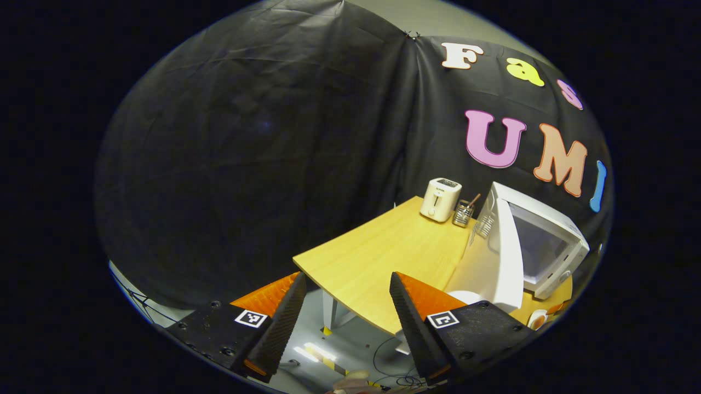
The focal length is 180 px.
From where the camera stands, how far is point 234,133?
35.9cm

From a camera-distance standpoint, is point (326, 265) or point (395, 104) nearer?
point (326, 265)

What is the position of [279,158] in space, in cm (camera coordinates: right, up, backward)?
(-20.8, 14.0, -47.7)

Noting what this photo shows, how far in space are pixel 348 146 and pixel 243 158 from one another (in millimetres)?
374

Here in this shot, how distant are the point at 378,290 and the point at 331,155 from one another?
498 mm

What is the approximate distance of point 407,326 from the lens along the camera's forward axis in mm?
75

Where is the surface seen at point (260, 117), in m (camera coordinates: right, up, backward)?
(-0.245, 0.259, -0.388)

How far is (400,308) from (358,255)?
0.333 meters

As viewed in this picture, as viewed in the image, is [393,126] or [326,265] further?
[393,126]

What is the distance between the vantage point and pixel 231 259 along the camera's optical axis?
1.530 ft

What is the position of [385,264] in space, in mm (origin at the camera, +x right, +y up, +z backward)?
(89, -180, -399)

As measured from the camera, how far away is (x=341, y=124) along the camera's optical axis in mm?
572

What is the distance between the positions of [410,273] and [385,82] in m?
0.839

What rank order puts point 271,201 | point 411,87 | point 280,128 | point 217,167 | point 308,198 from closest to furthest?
1. point 217,167
2. point 280,128
3. point 271,201
4. point 308,198
5. point 411,87

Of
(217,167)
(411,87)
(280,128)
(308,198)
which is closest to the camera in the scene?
(217,167)

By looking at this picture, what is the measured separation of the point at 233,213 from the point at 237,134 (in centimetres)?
25.7

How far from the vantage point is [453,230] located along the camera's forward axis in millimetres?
595

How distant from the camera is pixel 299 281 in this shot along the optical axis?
0.402 ft

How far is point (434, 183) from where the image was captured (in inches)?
24.71

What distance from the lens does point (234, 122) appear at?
1.136 feet

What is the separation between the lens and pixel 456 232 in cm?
57.8

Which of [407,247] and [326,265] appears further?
[407,247]

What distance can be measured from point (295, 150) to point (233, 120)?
223 mm
